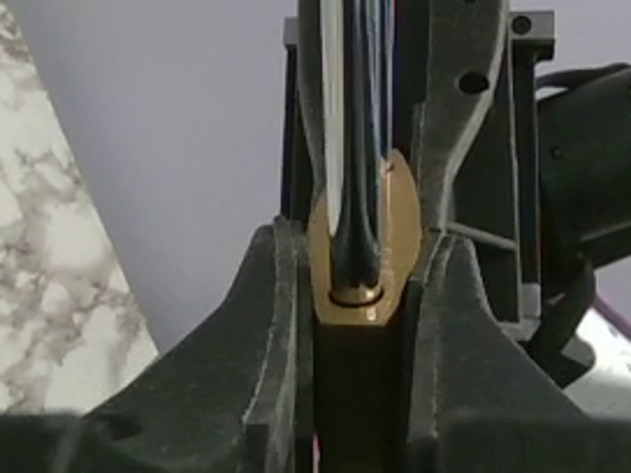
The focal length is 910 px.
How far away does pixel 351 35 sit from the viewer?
10.0 centimetres

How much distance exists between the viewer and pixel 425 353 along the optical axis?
94 millimetres

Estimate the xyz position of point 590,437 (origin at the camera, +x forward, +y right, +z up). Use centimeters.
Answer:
(3.3, 1.0, -0.7)

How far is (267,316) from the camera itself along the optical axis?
4.18 inches

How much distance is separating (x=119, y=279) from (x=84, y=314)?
3.17 inches

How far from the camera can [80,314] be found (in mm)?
708

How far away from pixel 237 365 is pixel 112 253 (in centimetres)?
72.2

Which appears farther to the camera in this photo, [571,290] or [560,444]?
[571,290]

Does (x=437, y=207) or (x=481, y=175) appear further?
(x=481, y=175)

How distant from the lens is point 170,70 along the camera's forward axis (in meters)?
0.793

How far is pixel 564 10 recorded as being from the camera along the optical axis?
2.371 ft

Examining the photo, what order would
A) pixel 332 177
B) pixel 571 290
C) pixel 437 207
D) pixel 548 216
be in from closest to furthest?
pixel 332 177
pixel 437 207
pixel 548 216
pixel 571 290

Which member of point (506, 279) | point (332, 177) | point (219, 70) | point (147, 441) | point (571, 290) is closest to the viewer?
point (147, 441)

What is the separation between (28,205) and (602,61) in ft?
1.519

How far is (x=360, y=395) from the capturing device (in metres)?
0.118

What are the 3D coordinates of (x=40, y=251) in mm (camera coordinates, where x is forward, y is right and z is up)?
(682, -196, -9)

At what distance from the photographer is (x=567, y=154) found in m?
0.310

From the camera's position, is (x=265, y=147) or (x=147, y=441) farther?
(x=265, y=147)

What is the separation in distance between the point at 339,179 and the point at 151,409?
3.8 cm

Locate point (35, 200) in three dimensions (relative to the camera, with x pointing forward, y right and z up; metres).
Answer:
(0.703, -0.206, 0.029)

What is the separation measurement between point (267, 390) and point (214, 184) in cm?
72.9

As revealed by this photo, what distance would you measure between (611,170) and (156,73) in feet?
1.824

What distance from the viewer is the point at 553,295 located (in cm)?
35.6
